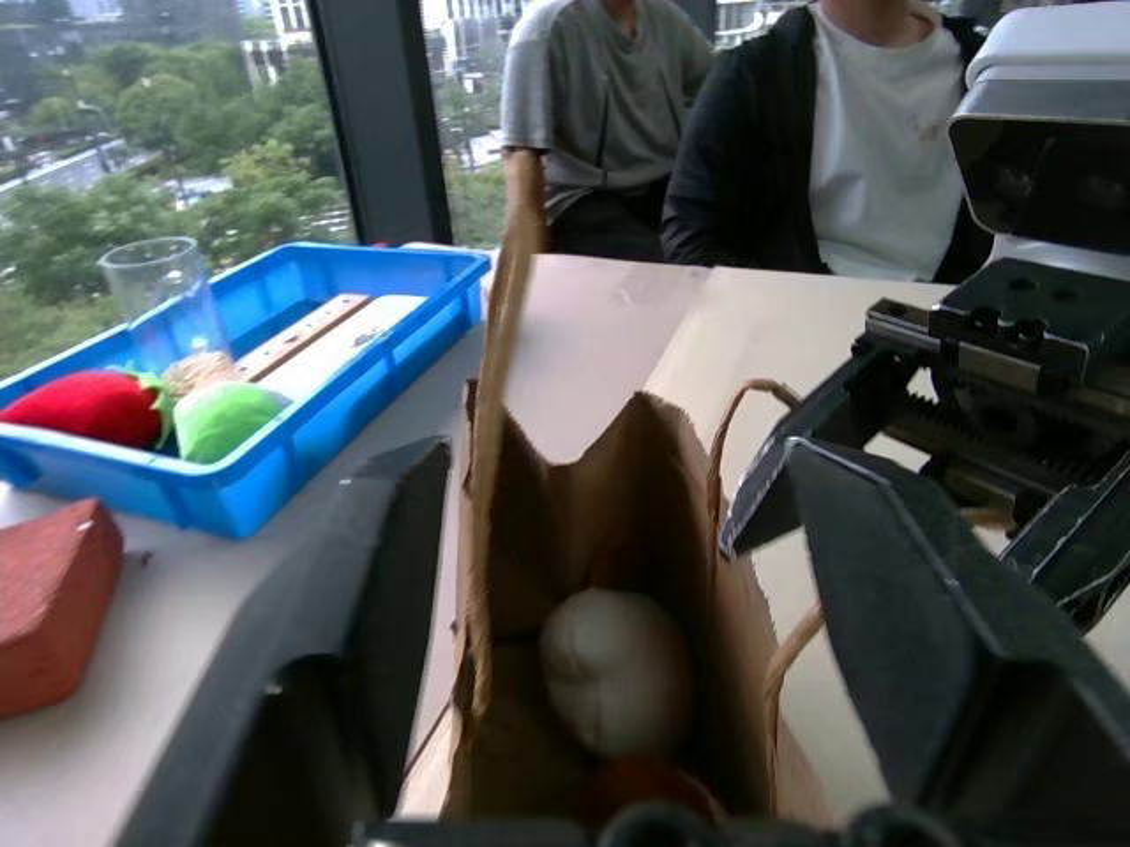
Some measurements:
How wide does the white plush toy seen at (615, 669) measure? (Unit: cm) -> around 5.1 centimetres
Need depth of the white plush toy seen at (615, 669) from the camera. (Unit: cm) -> around 22.9 centimetres
